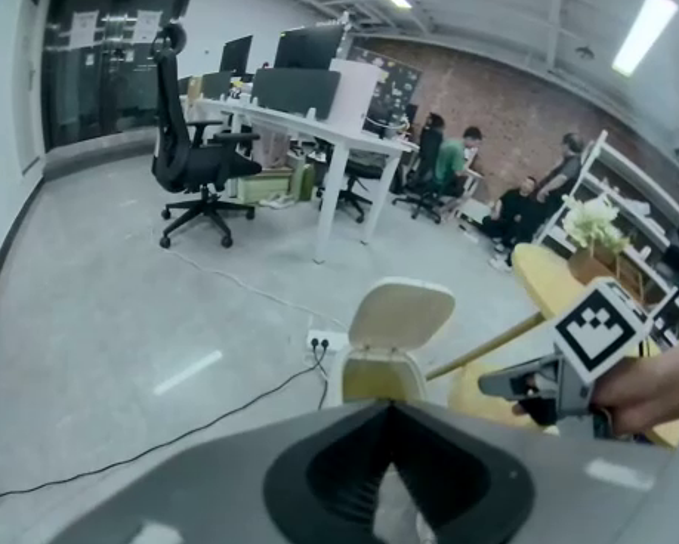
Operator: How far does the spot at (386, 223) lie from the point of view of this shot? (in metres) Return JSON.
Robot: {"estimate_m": 2.161}
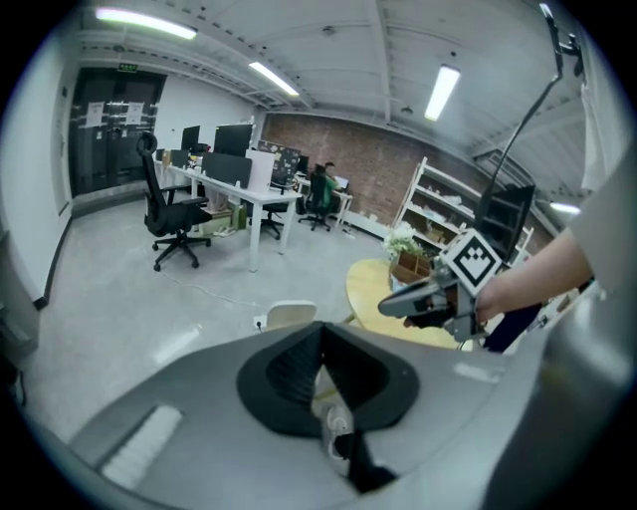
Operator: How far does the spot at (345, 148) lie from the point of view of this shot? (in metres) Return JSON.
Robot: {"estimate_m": 3.287}
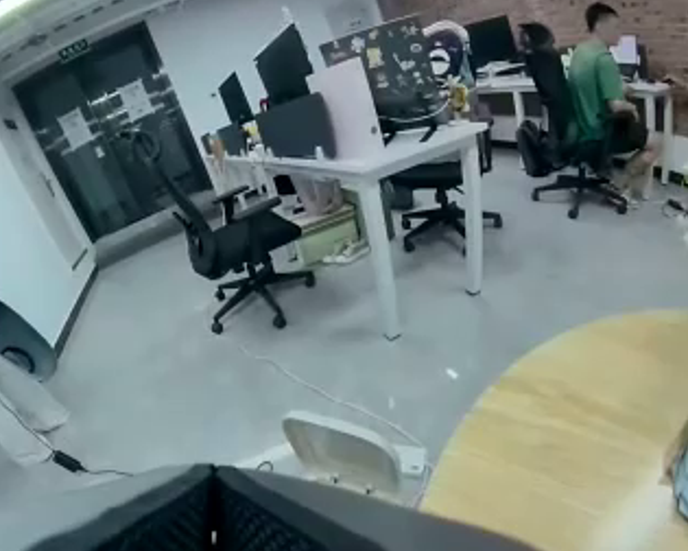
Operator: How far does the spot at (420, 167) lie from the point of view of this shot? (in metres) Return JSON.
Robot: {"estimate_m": 2.014}
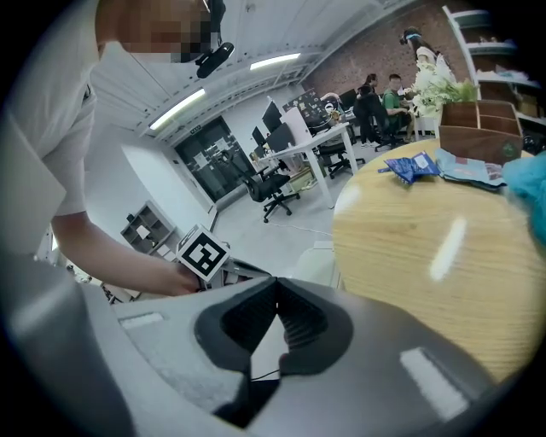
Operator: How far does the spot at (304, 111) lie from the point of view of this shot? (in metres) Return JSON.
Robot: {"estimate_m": 1.011}
